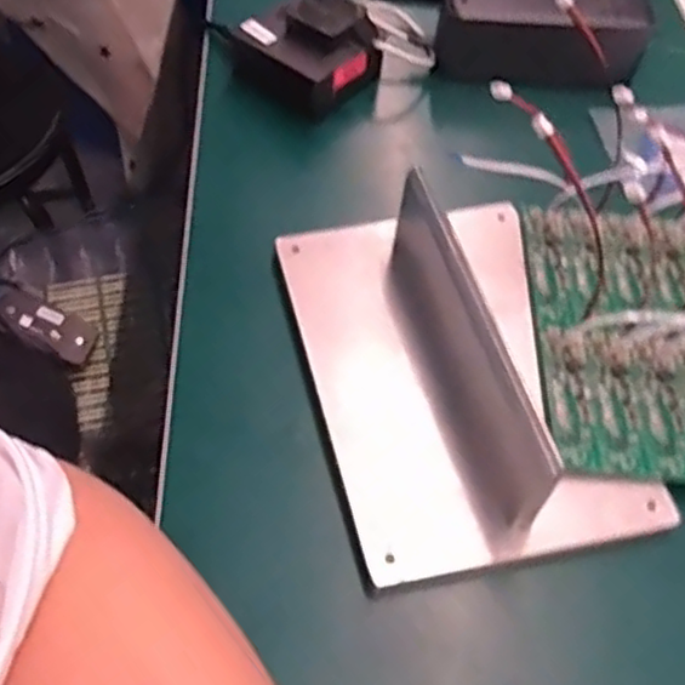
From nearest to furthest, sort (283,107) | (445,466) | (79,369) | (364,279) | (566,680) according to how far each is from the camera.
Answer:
(566,680) → (445,466) → (364,279) → (283,107) → (79,369)

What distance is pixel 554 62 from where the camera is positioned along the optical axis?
1.731 feet

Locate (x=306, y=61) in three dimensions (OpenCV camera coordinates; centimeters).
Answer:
(-2.3, -17.6, 51.6)

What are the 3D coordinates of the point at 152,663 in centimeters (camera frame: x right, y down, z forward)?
(-6.3, 10.7, 26.9)

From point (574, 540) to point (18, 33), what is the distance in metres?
1.034

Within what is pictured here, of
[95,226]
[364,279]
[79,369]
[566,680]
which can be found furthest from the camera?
[95,226]

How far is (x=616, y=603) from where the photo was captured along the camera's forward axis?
0.362 metres

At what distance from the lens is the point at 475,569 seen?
0.354 m

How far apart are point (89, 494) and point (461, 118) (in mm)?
357

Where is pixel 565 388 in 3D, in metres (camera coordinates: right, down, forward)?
(0.105, 0.022, 0.403)

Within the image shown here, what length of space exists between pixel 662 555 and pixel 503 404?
0.102m

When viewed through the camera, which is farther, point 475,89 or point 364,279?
point 475,89

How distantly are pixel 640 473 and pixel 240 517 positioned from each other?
7.08 inches

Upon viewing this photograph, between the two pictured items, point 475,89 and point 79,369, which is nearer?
point 475,89

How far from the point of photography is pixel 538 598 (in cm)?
35.6

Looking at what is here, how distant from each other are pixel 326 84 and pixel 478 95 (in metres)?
0.105

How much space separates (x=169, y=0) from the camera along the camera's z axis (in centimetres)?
100.5

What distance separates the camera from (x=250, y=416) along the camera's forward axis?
396 millimetres

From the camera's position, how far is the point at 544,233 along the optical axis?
460mm

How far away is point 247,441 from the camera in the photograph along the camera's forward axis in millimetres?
388

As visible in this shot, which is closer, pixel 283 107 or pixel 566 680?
pixel 566 680

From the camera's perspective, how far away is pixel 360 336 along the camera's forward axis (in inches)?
16.50

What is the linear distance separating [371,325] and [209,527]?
0.131 metres
